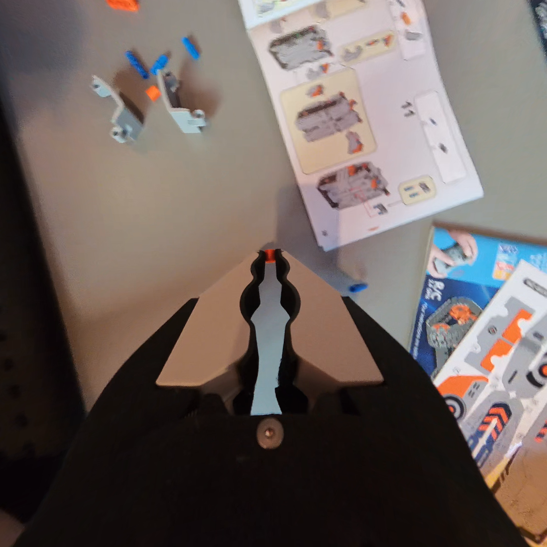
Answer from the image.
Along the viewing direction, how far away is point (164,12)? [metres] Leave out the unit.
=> 0.188
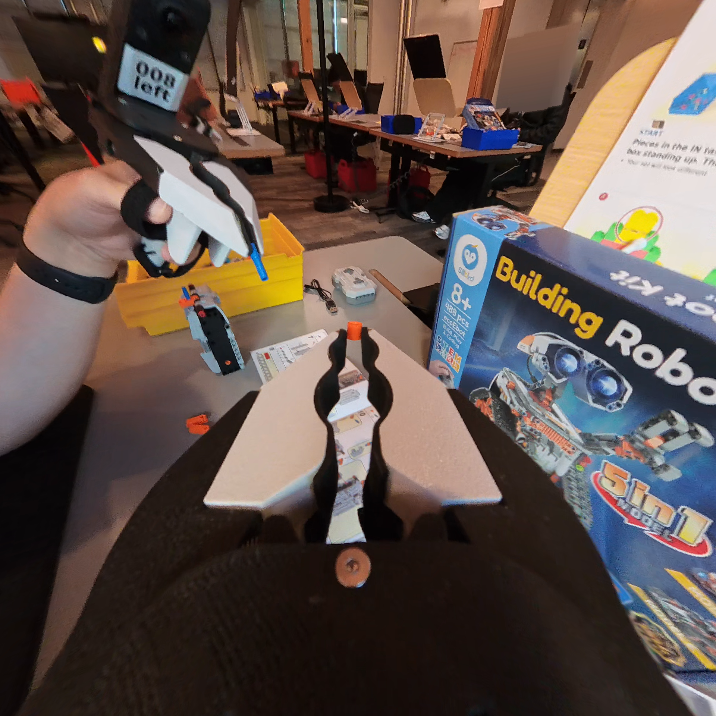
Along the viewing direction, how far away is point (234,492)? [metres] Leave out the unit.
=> 0.066
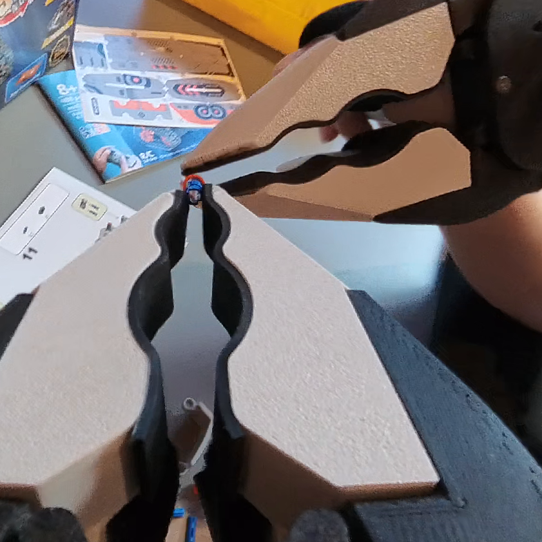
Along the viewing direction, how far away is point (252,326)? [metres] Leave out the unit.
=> 0.089
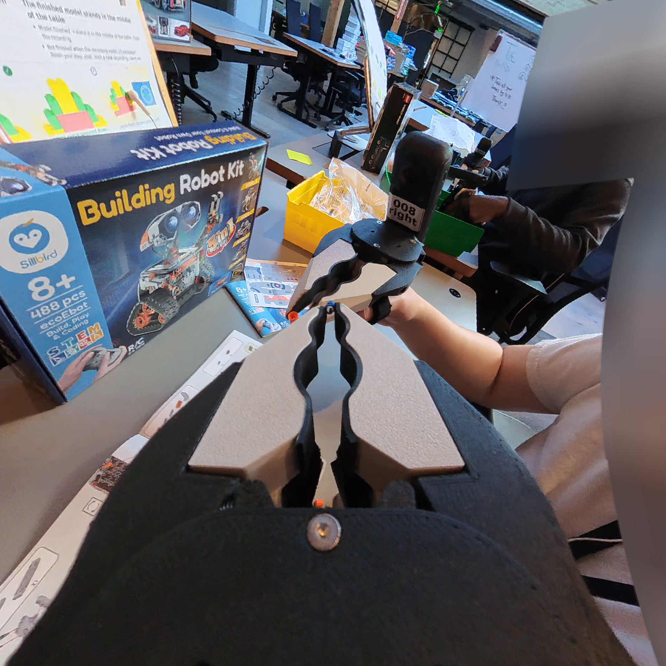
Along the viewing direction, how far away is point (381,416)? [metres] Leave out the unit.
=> 0.076
